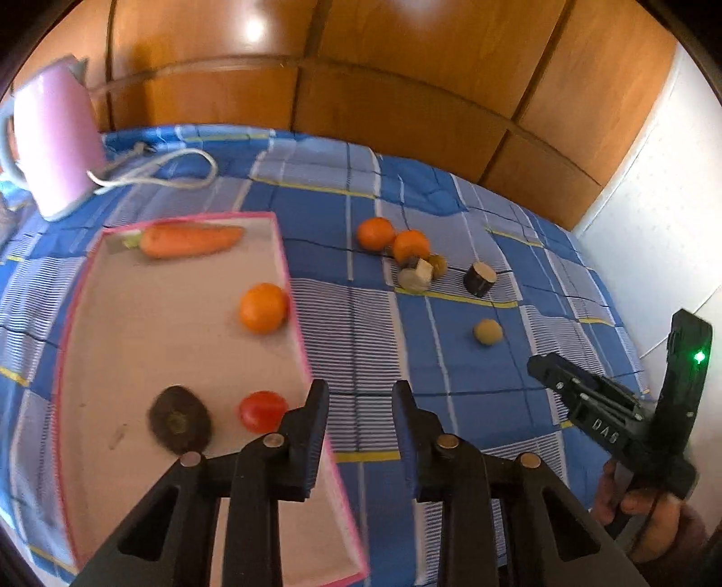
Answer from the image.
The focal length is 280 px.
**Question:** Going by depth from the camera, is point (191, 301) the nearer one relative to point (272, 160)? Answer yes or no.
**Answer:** yes

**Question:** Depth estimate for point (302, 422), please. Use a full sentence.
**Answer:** From the look of it, point (302, 422) is 3.3 inches from the camera.

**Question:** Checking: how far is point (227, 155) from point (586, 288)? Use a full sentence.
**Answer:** The straight-line distance between point (227, 155) and point (586, 288) is 27.1 inches.

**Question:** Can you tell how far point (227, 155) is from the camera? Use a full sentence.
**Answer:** Point (227, 155) appears at a camera distance of 13.3 inches.

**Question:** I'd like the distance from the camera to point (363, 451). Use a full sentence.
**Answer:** In camera coordinates, point (363, 451) has a depth of 6.8 inches.

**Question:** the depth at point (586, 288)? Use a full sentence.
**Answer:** The image puts point (586, 288) at a depth of 16.4 inches.

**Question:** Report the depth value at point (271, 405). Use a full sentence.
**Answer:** Relative to the camera, point (271, 405) sits at a depth of 6.1 inches.

